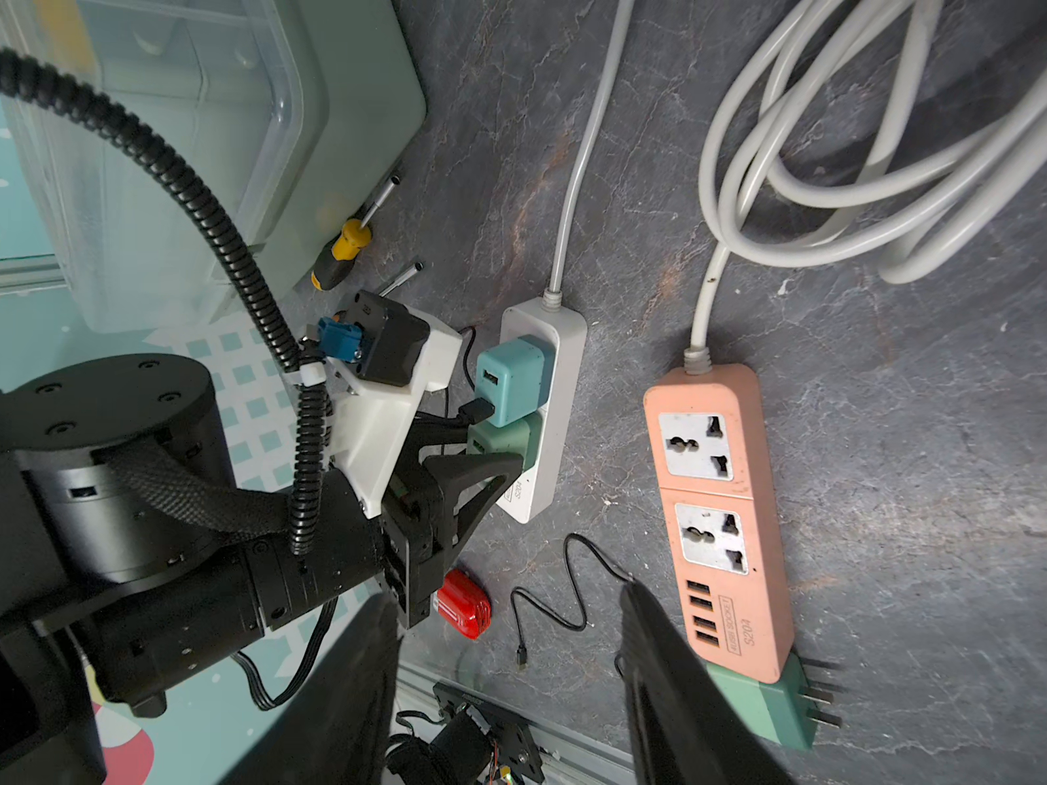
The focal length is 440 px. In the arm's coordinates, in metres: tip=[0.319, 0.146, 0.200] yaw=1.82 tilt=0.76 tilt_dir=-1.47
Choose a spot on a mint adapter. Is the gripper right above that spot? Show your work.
Mint adapter: at (512, 439)
Going straight down, the gripper lands at: (759, 392)
Gap right in the image ≈ -0.125 m
Gap up in the image ≈ -0.054 m
Image right, in the arm's axes = (cos(yaw), sin(yaw)) = (cos(1.82), sin(1.82)) = (-0.247, 0.969)
Image up, in the arm's axes = (-sin(yaw), cos(yaw)) = (-0.969, -0.247)
Move = gap right × image right + gap up × image up = -0.125 × (-0.247, 0.969) + (-0.054) × (-0.969, -0.247) = (0.083, -0.108) m
Target = tip + move = (0.319, 0.146) + (0.083, -0.108) = (0.402, 0.038) m
Length of the move = √(0.083² + (-0.108)²) = 0.136 m
Lined up (within 0.02 m)? 0.136 ≥ 0.02, so no
